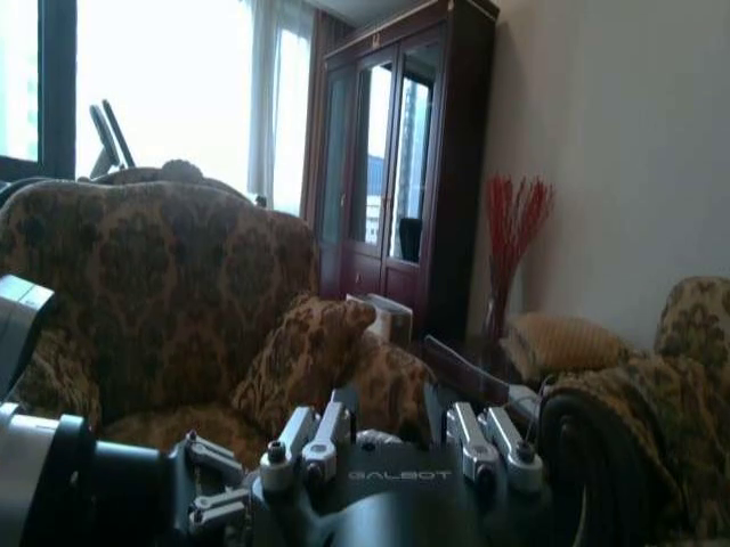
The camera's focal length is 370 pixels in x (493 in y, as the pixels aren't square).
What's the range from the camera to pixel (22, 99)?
2.644 meters.

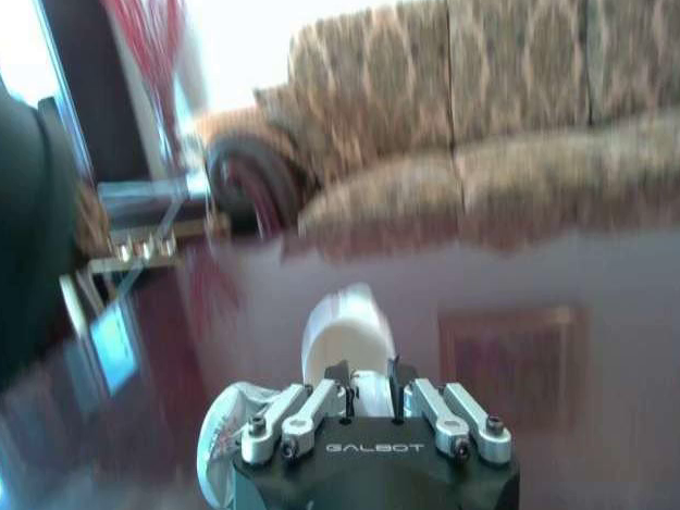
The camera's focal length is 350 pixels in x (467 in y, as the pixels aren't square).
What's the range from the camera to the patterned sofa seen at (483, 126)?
1.550 meters.

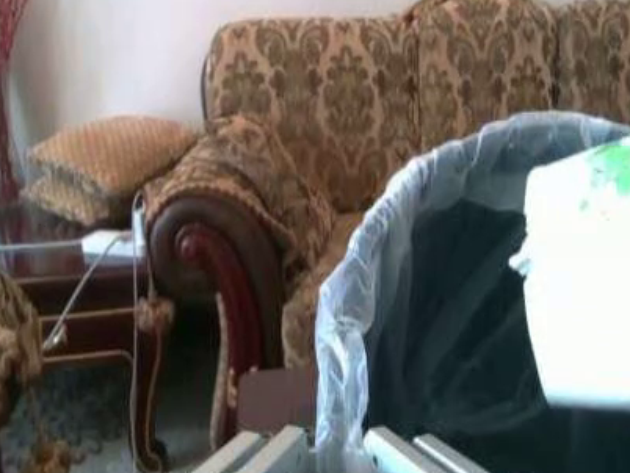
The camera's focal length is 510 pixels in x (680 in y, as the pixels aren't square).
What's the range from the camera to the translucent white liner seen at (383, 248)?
0.249 meters.

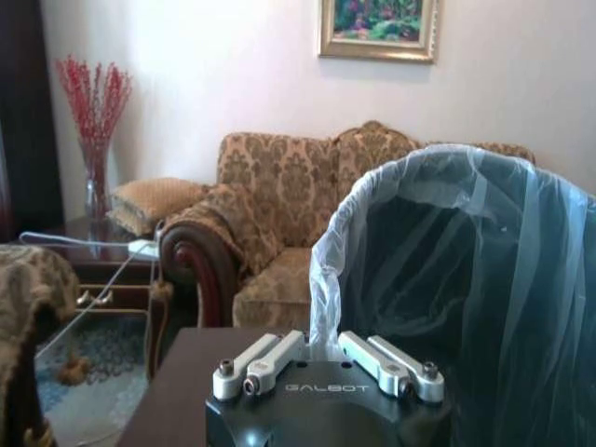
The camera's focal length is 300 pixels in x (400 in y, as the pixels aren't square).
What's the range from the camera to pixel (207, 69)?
2.123 meters.

